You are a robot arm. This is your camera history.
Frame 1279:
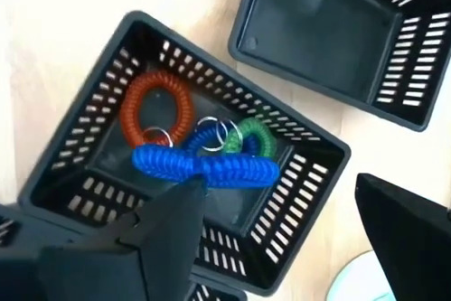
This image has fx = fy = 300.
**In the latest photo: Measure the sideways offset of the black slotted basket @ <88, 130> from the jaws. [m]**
left: 0.107

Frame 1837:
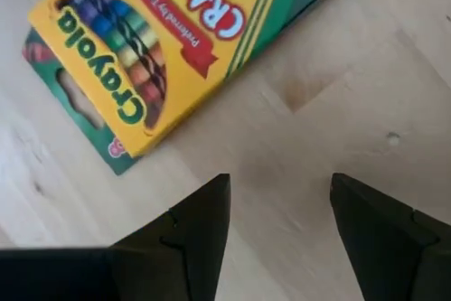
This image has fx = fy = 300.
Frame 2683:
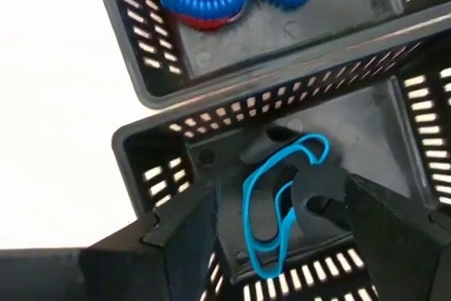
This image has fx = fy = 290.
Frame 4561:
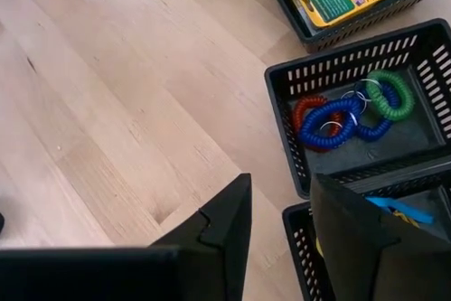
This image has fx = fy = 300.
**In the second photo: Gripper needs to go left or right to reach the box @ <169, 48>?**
left

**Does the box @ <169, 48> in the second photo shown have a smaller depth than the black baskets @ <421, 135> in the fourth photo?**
Yes

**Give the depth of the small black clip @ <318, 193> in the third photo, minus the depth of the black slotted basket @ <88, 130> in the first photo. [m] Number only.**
-0.024

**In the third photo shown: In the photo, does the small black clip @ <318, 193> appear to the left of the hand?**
No

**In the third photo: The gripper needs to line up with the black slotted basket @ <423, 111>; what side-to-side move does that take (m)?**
right: 0.078

